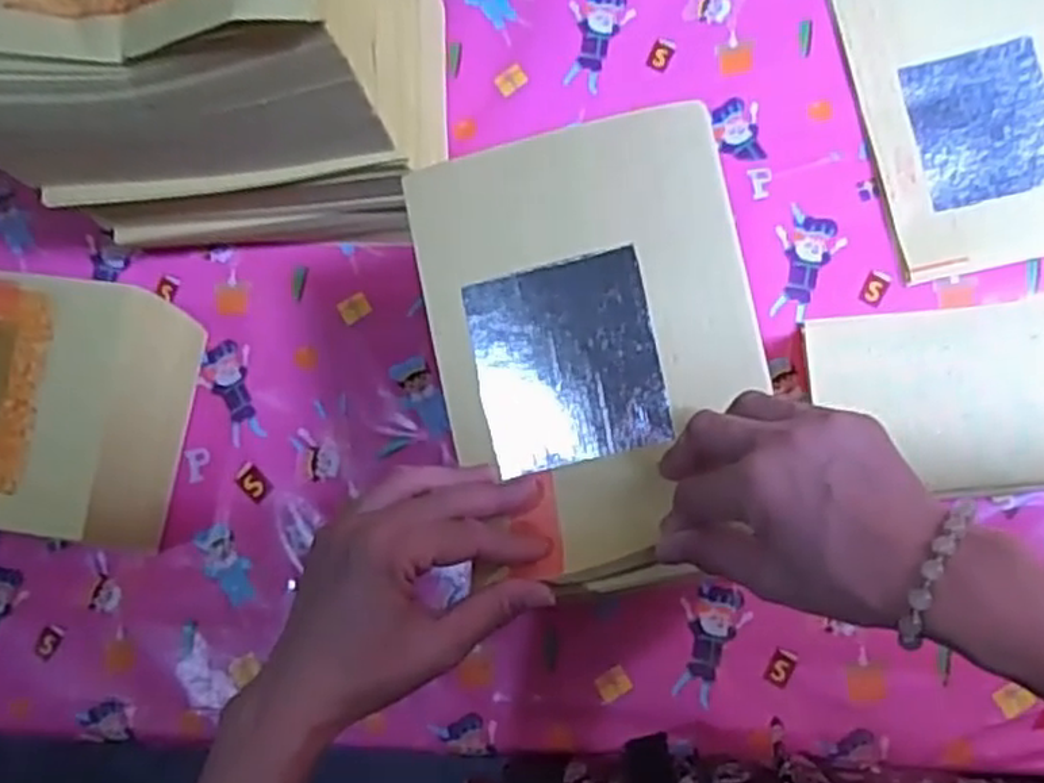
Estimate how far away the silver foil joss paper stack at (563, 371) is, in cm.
44.8
